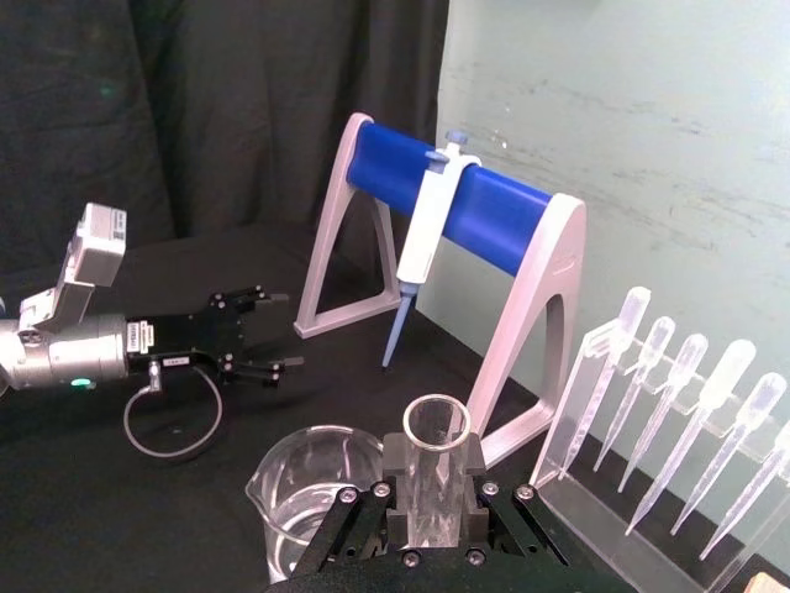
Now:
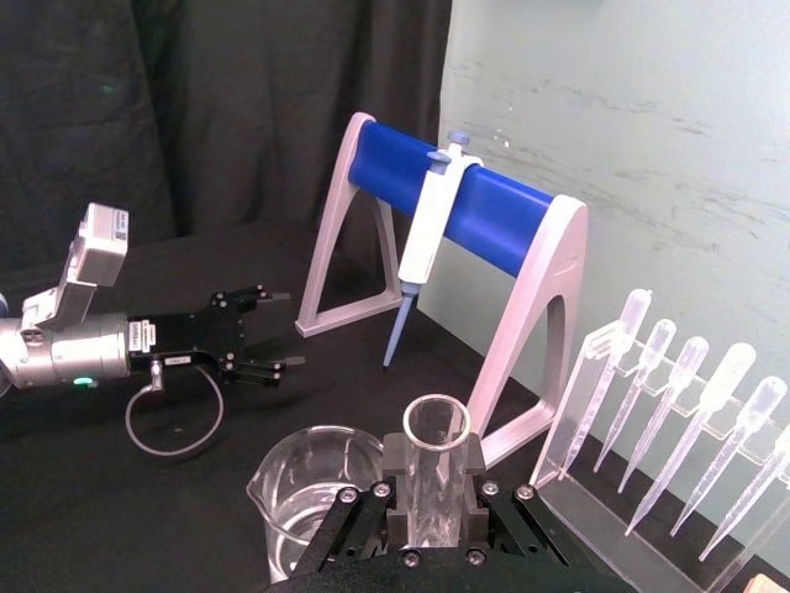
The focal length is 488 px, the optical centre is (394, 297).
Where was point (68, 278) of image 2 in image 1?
[66, 278]
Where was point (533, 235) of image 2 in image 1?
[532, 234]
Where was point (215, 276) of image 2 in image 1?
[213, 277]
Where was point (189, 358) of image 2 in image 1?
[187, 359]
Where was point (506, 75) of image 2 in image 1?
[504, 76]
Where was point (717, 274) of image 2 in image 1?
[716, 274]
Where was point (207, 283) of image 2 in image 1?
[206, 284]
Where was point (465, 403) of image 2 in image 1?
[465, 403]
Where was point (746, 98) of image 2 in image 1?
[743, 97]
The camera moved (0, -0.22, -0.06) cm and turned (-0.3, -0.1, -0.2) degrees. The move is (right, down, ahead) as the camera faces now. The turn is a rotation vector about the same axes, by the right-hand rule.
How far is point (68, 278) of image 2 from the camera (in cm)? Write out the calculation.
In image 1: (66, 278)
Lens distortion: small
Without the rotation = (66, 278) rotated by (0.3, 0.1, 0.2) degrees = (67, 274)
Disparity in y = 274 − 278 = -4 px, too small to triangulate
Estimated depth ≈ 32.4 cm
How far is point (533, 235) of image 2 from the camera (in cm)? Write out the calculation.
In image 1: (532, 234)
Lens distortion: small
Without the rotation = (532, 234) rotated by (0.3, 0.1, 0.2) degrees = (533, 232)
Disparity in y = 232 − 235 = -3 px, too small to triangulate
Estimated depth ≈ 38.4 cm
